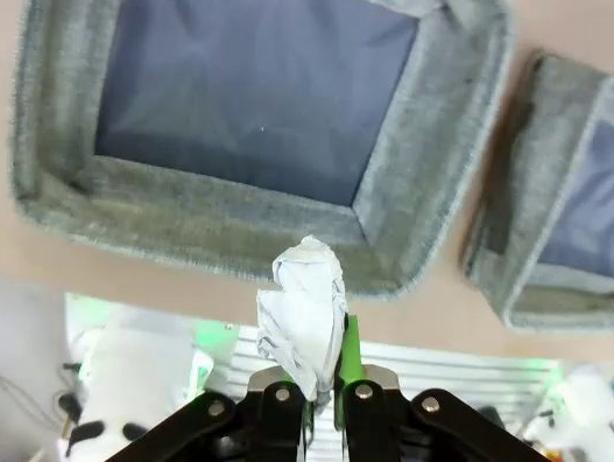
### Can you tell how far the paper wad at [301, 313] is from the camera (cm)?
13.0 centimeters

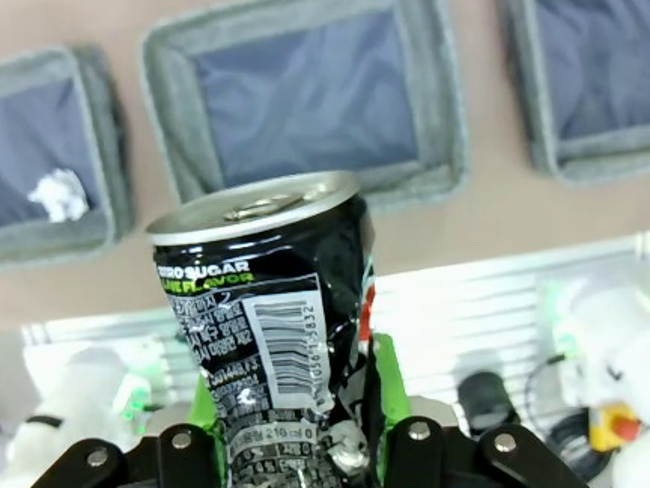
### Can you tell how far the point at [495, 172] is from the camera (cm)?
58.8 centimeters

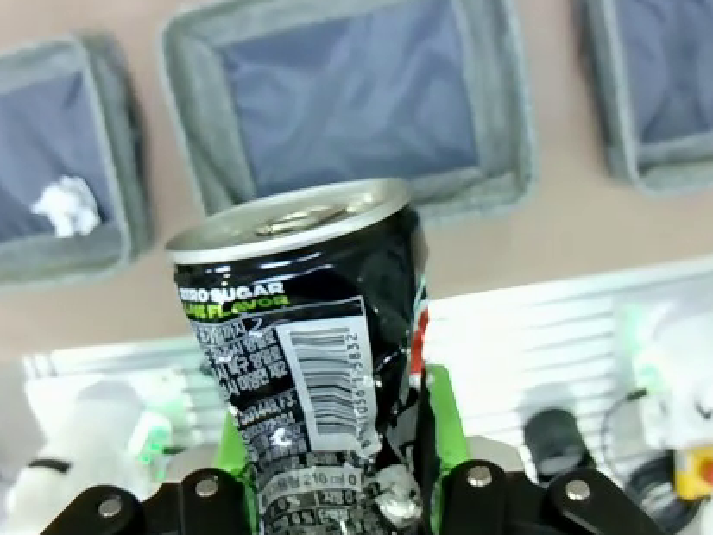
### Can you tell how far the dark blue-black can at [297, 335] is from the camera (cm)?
11.2 centimeters

